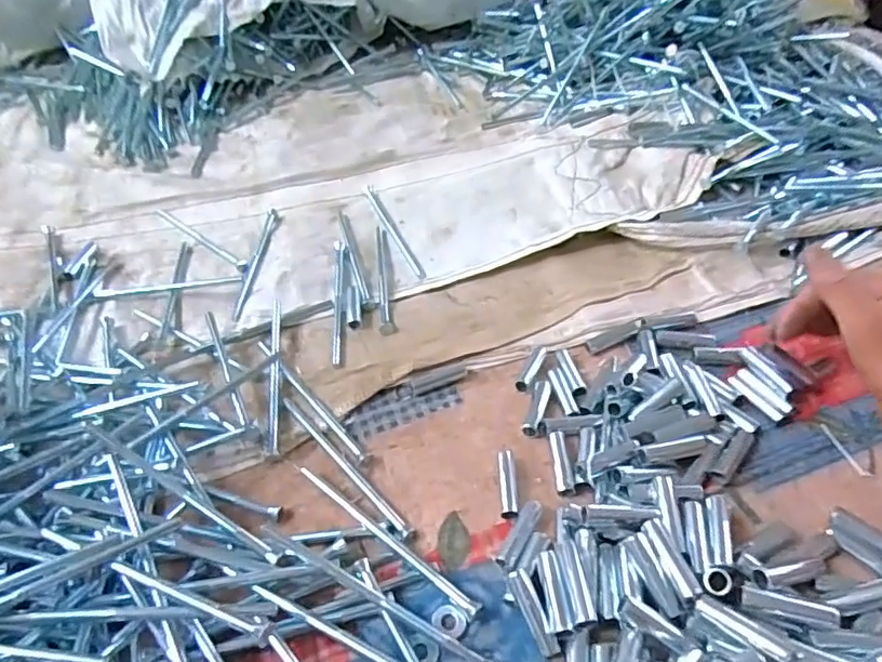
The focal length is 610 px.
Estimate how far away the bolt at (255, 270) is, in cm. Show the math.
Edge pixels: (276, 210), (233, 322)
True span ≈ 11.0 cm
Apparent span = √((276 − 233)² + (322 − 210)²) = 120 px
Distance from the camera = focal length × true span ÷ apparent span = 610 × 11.0 ÷ 120 = 55.9 cm
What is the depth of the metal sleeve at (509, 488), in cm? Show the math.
Edge pixels: (505, 449), (511, 518)
True span ≈ 4.3 cm
Apparent span = √((511 − 505)² + (518 − 449)²) = 69 px
Distance from the camera = focal length × true span ÷ apparent span = 610 × 4.3 ÷ 69 = 38.0 cm
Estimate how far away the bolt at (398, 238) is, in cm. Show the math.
Edge pixels: (365, 187), (423, 280)
True span ≈ 10.5 cm
Apparent span = √((423 − 365)² + (280 − 187)²) = 110 px
Distance from the camera = focal length × true span ÷ apparent span = 610 × 10.5 ÷ 110 = 58.2 cm
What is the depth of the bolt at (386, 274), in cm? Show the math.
Edge pixels: (380, 226), (388, 334)
True span ≈ 9.5 cm
Apparent span = √((388 − 380)² + (334 − 226)²) = 108 px
Distance from the camera = focal length × true span ÷ apparent span = 610 × 9.5 ÷ 108 = 53.7 cm
